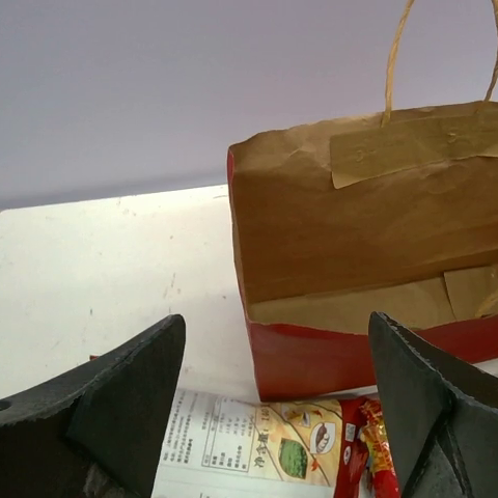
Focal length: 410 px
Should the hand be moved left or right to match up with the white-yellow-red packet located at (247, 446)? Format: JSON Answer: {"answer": "left"}
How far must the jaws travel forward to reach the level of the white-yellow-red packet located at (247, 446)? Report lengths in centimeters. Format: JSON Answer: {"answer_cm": 2.3}
